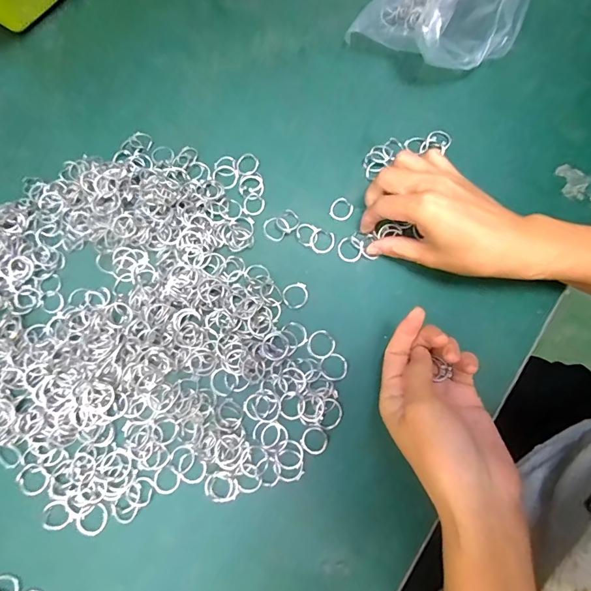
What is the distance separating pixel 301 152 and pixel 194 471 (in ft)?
0.942

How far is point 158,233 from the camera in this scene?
1.142ft

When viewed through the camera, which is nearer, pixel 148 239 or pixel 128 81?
pixel 148 239

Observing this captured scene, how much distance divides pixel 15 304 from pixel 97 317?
7.3 cm

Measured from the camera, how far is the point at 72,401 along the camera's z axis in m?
0.312

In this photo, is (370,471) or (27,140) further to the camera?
(27,140)

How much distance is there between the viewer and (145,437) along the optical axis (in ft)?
1.018

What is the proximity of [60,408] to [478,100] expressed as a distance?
0.447 metres

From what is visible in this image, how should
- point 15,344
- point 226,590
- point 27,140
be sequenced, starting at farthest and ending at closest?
point 27,140, point 15,344, point 226,590

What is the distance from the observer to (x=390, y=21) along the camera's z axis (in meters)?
0.408

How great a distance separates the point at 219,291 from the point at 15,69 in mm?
334

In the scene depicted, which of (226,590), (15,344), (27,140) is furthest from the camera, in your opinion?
(27,140)

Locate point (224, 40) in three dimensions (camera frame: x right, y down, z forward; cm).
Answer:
(-7.4, -26.5, 42.7)

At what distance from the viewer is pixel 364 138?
0.386 m

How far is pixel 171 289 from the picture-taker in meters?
0.333

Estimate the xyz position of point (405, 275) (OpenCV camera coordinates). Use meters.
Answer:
(0.092, -0.017, 0.343)

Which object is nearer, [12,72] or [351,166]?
[351,166]

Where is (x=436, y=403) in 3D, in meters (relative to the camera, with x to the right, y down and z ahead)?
(0.085, 0.065, 0.246)

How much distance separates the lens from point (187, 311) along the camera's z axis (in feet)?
1.077

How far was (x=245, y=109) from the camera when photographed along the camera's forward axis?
40.5cm

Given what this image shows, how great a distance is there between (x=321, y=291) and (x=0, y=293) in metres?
0.268

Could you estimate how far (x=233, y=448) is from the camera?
0.300m

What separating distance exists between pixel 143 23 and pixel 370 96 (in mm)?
255
